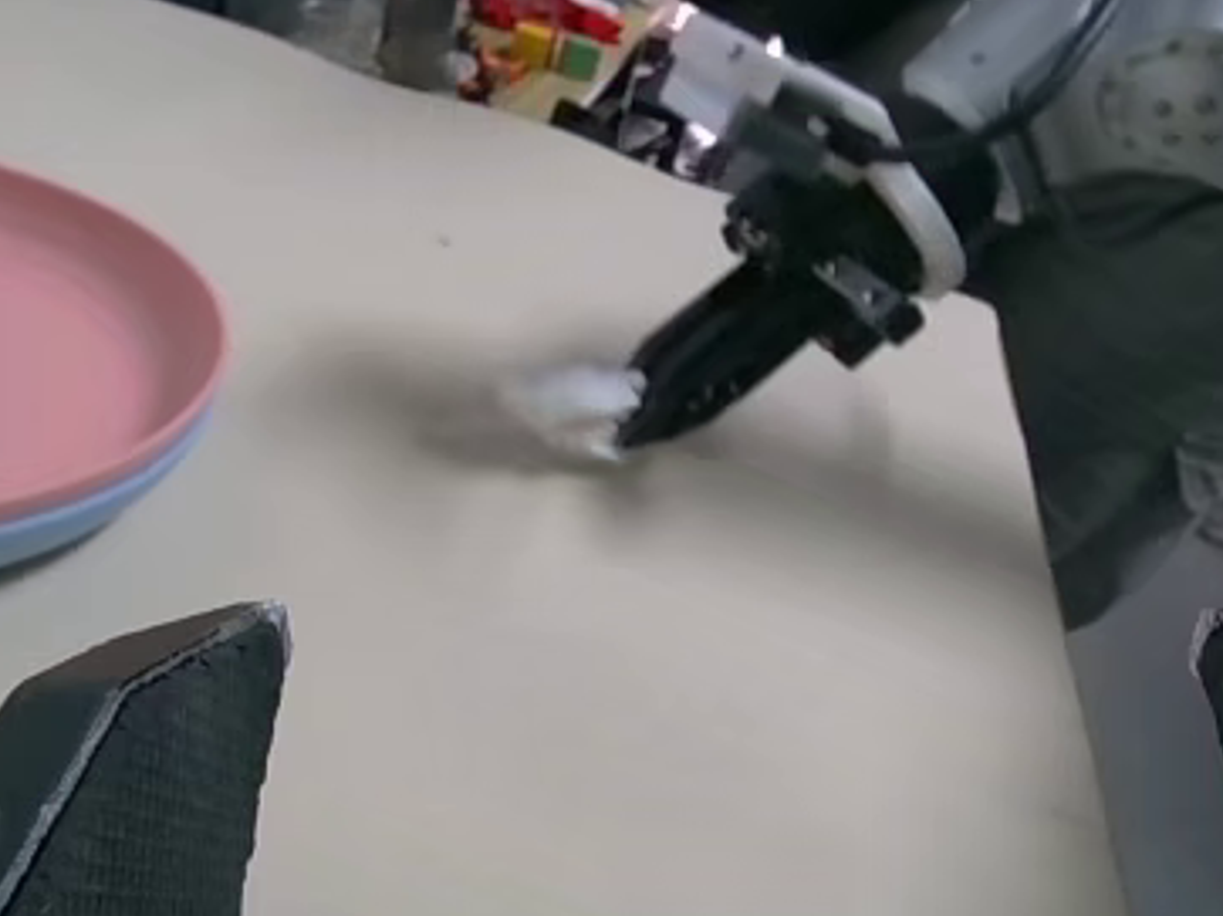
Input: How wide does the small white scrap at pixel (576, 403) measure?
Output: roughly 37 millimetres
